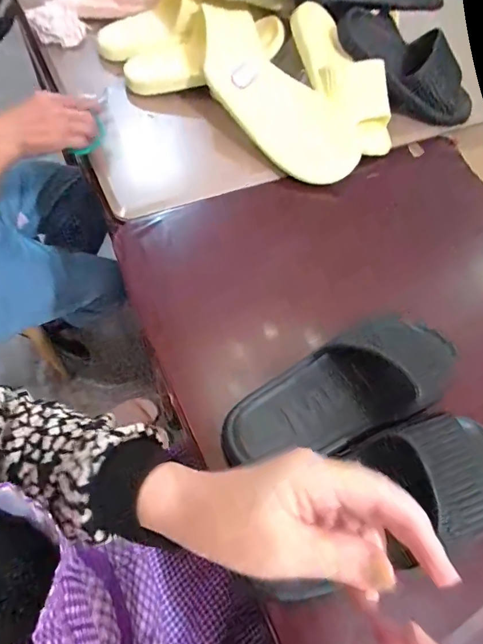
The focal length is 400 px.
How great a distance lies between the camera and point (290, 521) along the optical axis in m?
0.204

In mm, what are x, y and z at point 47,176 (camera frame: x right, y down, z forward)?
(-395, -297, 827)

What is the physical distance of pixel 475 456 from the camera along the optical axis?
416 millimetres

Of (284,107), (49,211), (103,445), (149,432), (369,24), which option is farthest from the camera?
(49,211)

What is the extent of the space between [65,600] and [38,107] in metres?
0.507

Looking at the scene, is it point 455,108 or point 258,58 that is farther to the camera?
point 455,108

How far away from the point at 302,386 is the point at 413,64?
1.927 feet

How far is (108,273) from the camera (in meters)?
0.886

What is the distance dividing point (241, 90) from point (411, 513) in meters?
0.597

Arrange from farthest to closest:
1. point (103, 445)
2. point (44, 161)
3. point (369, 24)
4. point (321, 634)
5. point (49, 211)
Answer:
point (49, 211), point (44, 161), point (369, 24), point (321, 634), point (103, 445)

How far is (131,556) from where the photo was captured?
1.504 feet

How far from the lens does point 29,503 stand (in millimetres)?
237

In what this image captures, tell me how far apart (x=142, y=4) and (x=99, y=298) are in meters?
0.573

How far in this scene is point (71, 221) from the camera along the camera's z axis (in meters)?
0.947

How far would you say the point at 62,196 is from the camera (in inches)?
34.81

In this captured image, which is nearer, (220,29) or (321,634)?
(321,634)

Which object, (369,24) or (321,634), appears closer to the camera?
(321,634)

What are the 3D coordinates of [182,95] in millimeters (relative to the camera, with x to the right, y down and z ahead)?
(-96, -368, 661)

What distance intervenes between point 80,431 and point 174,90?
1.918 ft

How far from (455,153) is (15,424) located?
28.86 inches

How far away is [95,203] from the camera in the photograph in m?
0.926

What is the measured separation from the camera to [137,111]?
66.6 cm

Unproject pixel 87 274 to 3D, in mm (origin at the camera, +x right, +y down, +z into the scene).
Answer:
(-332, -102, 873)
